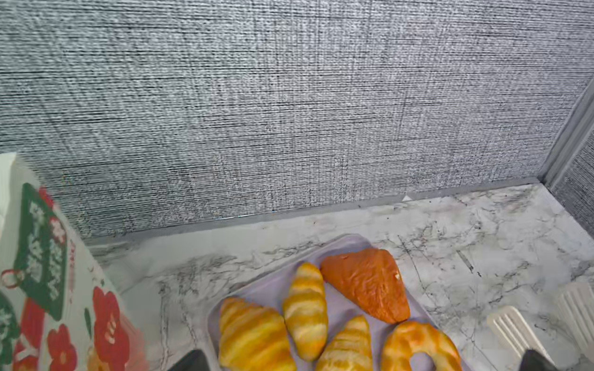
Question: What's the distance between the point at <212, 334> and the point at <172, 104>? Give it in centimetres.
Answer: 30.0 cm

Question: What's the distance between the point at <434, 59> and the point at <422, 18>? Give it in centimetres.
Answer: 7.0 cm

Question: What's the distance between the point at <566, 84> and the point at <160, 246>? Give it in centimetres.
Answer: 78.9 cm

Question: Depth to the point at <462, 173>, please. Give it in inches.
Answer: 25.1 in

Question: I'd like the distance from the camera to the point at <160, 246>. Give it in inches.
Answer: 21.9 in

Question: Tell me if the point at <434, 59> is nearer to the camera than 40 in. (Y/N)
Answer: Y

